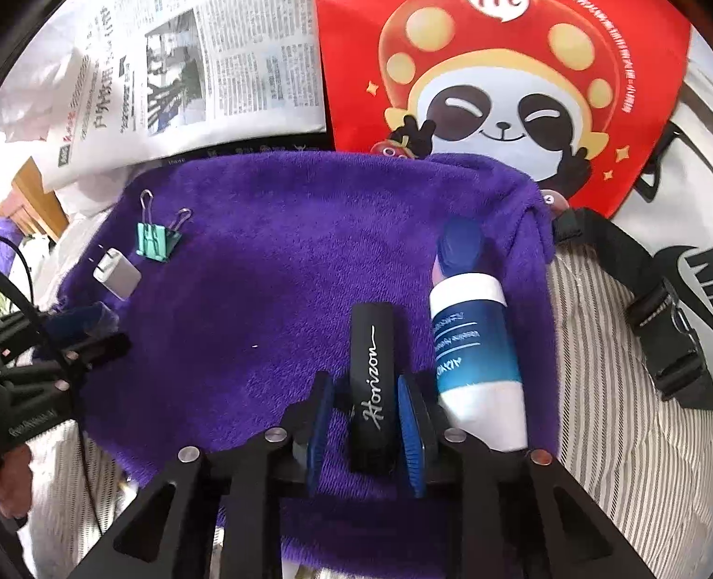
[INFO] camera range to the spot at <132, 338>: 15.1 centimeters.
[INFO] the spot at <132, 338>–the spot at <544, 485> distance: 22.4 centimeters.
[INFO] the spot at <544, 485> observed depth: 4.5 centimeters.
